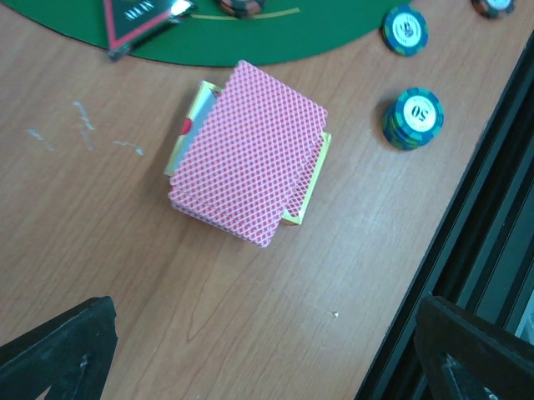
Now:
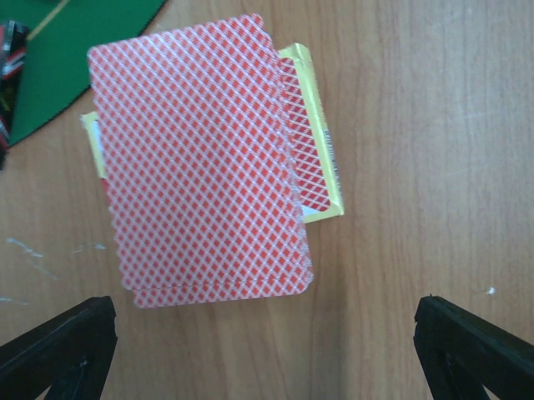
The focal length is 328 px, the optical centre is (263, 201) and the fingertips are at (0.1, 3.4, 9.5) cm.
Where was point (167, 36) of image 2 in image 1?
[288, 89]
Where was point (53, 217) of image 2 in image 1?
[122, 112]
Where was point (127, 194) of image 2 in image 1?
[209, 137]
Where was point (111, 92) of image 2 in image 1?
[238, 87]
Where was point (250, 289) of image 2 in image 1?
[239, 228]
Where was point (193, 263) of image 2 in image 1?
[219, 195]
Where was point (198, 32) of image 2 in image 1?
[302, 100]
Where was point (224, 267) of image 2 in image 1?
[234, 208]
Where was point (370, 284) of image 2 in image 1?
[282, 275]
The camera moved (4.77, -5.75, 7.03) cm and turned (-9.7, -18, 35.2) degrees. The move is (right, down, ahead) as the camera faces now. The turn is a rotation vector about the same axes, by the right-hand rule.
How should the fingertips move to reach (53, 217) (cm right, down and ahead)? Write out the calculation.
In image 1: (122, 112)
Lens distortion: small
Without the rotation = (122, 112) rotated by (9.7, 18, -35.2) degrees = (185, 129)
Shift in x = 185 - 53 = 132 px
Pixels from centre = 185 - 263 = -78 px
Depth = (focal length · move right - pixels from centre · move ahead) / shift = (328 · 4.77 - (-78) · 7.03) / 132 = (1564.56 - (-548.34)) / 132 = 2112.9 / 132 = 16.0 cm
Right of the camera ≈ -10.4 cm
Down from the camera ≈ 0.8 cm
Offset = (right, down, depth) - fingertips = (-10.4, 0.8, 16.0) - (0.1, 3.4, 9.5) = (-10.5, -2.6, 6.5) cm
If I closed now, would that point be between the fingertips? no
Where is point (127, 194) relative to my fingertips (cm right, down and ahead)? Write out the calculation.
In image 1: (209, 137)
Lens distortion: small
Without the rotation = (209, 137) rotated by (9.7, 18, -35.2) degrees = (262, 95)
Shift in x = 262 - 127 = 135 px
Pixels from centre = 262 - 263 = -1 px
Depth = (focal length · move right - pixels from centre · move ahead) / shift = (328 · 4.77 - (-1) · 7.03) / 135 = (1564.56 - (-7.03)) / 135 = 1571.59 / 135 = 11.6 cm
Right of the camera = (x - centre x) · depth / focal length = (127 - 263) · 11.6 / 328 = -4.8 cm
Down from the camera = (y - centre y) · depth / focal length = (194 - 201) · 11.6 / 328 = -0.2 cm
Offset = (right, down, depth) - fingertips = (-4.8, -0.2, 11.6) - (0.1, 3.4, 9.5) = (-4.9, -3.6, 2.1) cm
If I closed now, would that point be between the fingertips? no
